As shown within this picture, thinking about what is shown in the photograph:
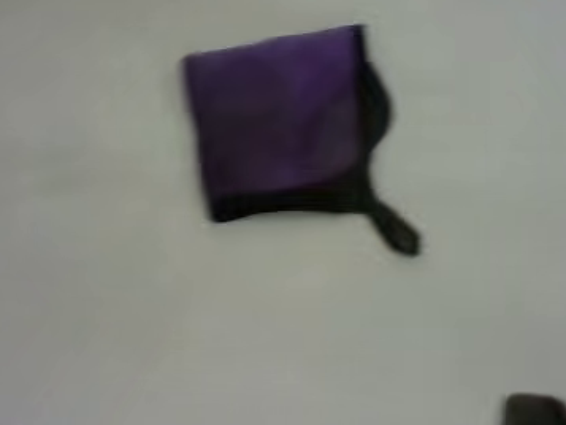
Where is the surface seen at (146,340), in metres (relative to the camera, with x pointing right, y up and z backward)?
(-0.072, -0.068, -0.514)

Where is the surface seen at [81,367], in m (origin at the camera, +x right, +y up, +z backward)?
(-0.104, -0.080, -0.504)

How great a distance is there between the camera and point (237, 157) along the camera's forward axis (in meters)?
0.561

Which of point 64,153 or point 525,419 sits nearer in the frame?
point 525,419

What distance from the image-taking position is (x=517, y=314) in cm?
53.4

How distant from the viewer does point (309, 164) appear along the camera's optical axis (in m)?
0.561

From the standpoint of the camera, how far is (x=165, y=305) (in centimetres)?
52.4

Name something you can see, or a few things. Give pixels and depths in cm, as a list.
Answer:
- rag [279, 118]: 57.4 cm

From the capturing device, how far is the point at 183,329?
51.8cm

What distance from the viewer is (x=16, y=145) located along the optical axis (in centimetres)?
56.7

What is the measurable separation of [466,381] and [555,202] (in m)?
0.129

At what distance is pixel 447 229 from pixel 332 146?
0.272 feet

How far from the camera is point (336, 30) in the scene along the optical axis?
1.981 feet

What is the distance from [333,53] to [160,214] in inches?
5.86

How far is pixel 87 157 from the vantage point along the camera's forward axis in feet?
1.856

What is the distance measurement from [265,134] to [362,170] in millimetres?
61

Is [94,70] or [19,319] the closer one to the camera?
[19,319]
